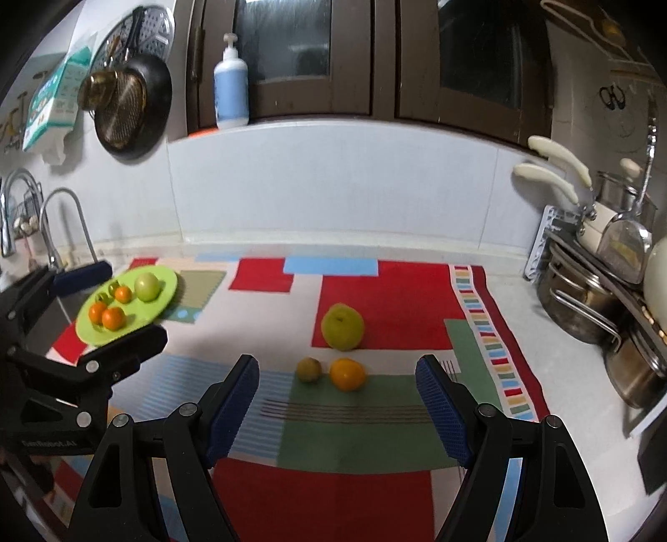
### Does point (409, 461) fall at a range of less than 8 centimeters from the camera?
nope

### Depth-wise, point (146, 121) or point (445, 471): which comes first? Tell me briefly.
Closer: point (445, 471)

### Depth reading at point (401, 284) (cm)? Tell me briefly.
Approximately 40.0 centimeters.

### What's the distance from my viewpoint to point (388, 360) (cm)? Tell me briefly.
Roughly 28.5 centimeters.

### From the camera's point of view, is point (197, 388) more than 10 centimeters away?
yep

